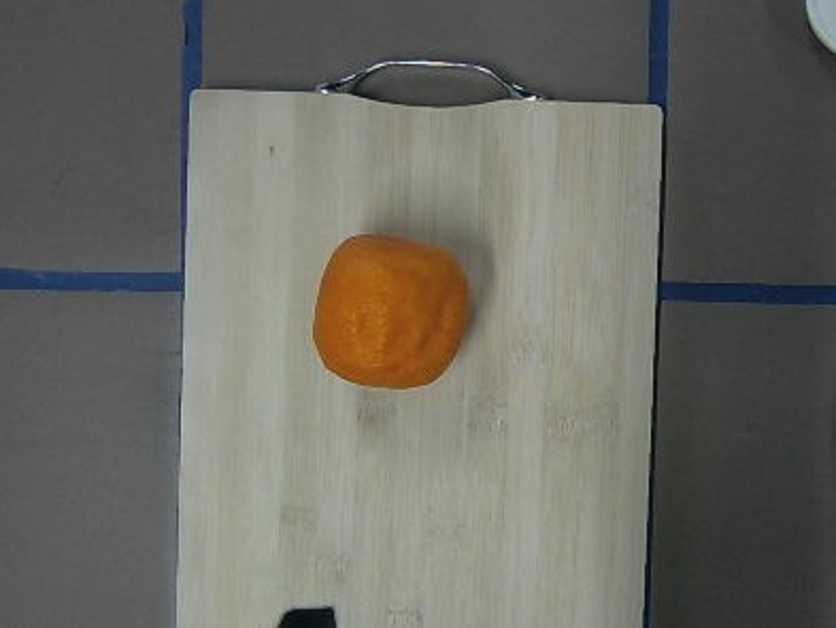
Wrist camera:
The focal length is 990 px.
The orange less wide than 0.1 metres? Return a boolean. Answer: true
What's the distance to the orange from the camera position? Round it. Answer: approx. 0.44 metres
